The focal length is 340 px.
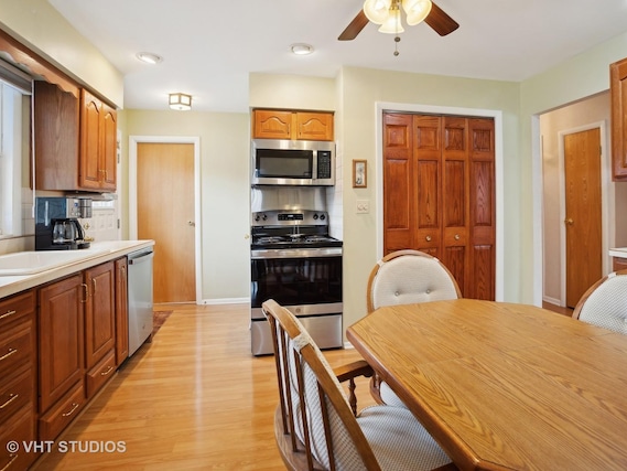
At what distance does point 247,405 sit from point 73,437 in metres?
0.89

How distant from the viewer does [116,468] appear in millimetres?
1580

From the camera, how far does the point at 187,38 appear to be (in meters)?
2.49

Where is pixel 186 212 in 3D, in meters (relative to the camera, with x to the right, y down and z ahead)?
(-1.60, -0.29, 4.38)

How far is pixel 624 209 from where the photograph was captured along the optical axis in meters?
3.44

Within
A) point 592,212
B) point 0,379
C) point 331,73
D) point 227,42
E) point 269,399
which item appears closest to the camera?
point 0,379

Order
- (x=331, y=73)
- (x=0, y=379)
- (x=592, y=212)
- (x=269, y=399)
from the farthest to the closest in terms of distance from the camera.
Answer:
(x=592, y=212)
(x=331, y=73)
(x=269, y=399)
(x=0, y=379)

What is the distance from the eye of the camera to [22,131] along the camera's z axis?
7.86ft

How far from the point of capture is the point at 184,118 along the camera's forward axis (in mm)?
4288

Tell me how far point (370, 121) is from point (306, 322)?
71.2 inches

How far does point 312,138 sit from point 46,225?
2119 millimetres

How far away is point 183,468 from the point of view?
1568 mm

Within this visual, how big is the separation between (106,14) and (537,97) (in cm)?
349

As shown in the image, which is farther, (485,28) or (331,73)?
(331,73)

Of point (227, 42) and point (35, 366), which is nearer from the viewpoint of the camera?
point (35, 366)

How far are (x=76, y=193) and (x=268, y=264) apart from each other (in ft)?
5.64

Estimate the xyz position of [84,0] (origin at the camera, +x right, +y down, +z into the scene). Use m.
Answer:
(-1.35, -1.38, 2.05)

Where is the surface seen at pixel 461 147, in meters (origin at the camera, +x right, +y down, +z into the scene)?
(1.38, -0.82, 3.15)

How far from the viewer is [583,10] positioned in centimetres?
212

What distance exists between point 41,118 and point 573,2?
3549 millimetres

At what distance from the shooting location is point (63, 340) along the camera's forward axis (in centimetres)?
176

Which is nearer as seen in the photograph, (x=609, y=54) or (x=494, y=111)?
(x=609, y=54)

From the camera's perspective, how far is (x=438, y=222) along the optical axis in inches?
122
